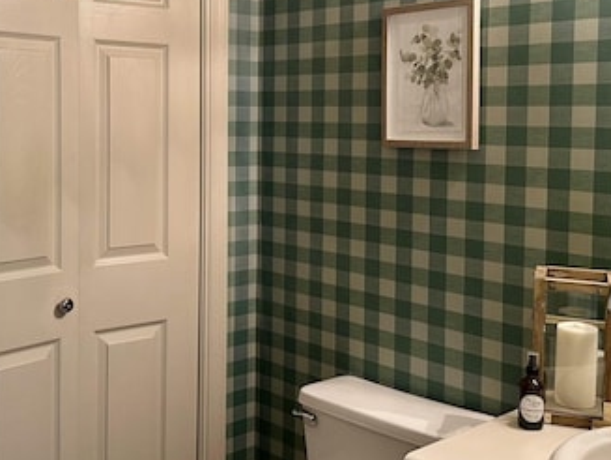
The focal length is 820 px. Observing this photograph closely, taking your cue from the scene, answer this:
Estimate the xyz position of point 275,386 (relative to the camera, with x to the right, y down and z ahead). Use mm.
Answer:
(-87, 445, 2426)

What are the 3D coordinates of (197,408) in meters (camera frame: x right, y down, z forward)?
(-0.30, 0.49, 2.36)

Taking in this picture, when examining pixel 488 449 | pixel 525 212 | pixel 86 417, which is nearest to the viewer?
pixel 488 449

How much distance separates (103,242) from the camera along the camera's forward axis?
2108mm

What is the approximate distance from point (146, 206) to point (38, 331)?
0.42 meters

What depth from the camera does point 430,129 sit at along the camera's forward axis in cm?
193

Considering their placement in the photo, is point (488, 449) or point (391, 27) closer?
point (488, 449)

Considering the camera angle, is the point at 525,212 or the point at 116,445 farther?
the point at 116,445

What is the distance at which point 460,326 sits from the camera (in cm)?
193

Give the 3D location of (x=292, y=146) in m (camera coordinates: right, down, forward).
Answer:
(-0.04, -0.23, 2.29)

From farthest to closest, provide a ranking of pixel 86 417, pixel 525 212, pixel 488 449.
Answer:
1. pixel 86 417
2. pixel 525 212
3. pixel 488 449

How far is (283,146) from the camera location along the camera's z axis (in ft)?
7.60

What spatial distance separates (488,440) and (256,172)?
1109 mm

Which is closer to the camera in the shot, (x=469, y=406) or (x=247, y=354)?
(x=469, y=406)

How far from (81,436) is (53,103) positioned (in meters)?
0.84

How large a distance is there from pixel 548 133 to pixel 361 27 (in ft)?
1.96

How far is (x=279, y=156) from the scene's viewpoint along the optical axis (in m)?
2.33

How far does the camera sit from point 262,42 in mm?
2347

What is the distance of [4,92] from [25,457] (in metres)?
0.87

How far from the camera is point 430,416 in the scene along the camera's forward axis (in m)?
1.90

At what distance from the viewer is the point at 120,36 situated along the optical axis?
205 cm

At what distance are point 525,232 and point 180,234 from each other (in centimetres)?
94

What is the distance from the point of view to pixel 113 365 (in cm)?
217
